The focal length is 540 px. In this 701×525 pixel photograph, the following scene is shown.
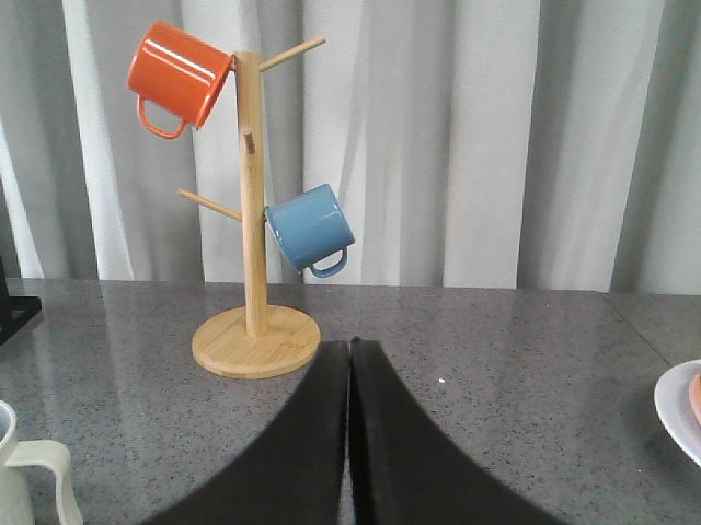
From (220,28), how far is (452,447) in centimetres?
59.3

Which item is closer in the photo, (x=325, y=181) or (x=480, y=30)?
(x=480, y=30)

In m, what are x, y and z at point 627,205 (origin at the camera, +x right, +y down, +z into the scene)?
(0.355, -0.057, 0.690)

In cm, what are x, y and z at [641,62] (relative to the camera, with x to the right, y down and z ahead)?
(32.3, -20.6, 59.8)

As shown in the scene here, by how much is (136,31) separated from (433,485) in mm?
660

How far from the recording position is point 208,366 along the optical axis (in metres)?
0.52

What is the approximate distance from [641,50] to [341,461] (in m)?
0.66

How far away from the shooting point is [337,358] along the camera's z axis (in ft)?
0.34

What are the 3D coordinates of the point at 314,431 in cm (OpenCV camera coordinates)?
(-0.5, 2.6, 7.8)

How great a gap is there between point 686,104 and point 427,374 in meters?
0.44

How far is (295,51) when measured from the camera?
0.46 metres

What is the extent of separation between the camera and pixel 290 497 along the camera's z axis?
2.39 inches

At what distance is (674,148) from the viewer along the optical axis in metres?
0.65

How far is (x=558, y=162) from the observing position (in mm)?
658

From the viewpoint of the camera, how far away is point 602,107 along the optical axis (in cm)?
61.8

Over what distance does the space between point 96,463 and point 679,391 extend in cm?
46.5

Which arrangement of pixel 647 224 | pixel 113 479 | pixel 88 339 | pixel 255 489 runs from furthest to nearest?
pixel 647 224, pixel 88 339, pixel 113 479, pixel 255 489

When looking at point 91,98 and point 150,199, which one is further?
point 150,199

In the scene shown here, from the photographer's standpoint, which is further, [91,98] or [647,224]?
[647,224]

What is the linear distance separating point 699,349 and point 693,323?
0.07 metres

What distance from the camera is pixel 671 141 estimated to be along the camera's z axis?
653mm

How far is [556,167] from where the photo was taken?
66.1cm

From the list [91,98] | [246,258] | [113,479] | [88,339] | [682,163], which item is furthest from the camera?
[682,163]
